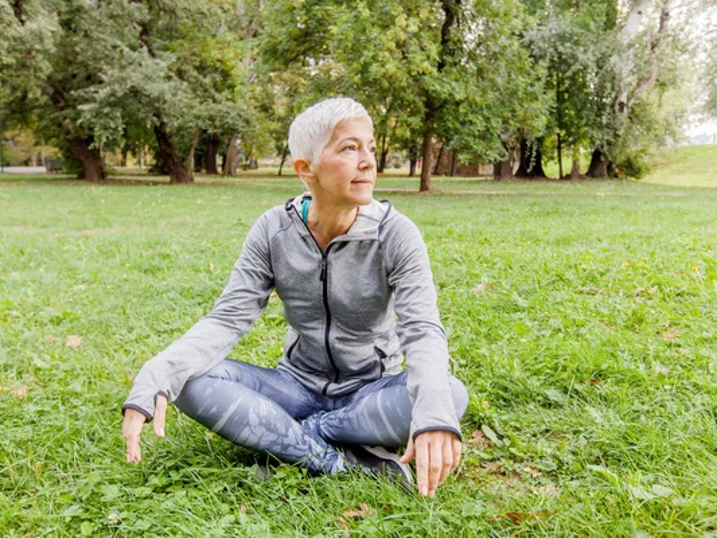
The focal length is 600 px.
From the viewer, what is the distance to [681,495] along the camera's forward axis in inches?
78.9

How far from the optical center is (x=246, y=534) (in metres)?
1.96

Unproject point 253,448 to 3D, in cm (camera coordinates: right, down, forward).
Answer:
(-40, 69, 230)

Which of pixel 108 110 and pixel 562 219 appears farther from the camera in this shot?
pixel 108 110

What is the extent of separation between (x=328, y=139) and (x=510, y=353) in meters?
1.87

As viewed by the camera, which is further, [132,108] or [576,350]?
[132,108]

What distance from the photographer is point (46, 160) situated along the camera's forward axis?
38132mm

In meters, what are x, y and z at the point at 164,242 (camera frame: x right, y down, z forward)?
(-2.44, -0.33, 7.51)

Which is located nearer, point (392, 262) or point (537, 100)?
point (392, 262)

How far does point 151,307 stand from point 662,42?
20.4 metres

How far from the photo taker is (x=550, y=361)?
3.26 m

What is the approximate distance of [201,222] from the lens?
32.1 feet

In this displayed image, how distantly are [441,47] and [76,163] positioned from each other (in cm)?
1895

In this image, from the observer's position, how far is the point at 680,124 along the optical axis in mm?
24407

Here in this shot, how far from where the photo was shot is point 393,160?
194ft

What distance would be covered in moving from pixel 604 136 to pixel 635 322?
2010 centimetres

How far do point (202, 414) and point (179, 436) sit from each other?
497 mm

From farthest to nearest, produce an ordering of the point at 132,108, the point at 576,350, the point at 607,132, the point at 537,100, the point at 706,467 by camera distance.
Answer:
the point at 607,132 → the point at 132,108 → the point at 537,100 → the point at 576,350 → the point at 706,467

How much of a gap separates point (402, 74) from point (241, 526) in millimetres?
12586

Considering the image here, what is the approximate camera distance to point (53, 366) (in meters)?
3.51

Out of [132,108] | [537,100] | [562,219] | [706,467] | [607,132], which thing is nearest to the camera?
[706,467]

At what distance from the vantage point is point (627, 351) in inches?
132

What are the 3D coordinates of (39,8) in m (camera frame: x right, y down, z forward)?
(-9.40, -7.68, 17.61)
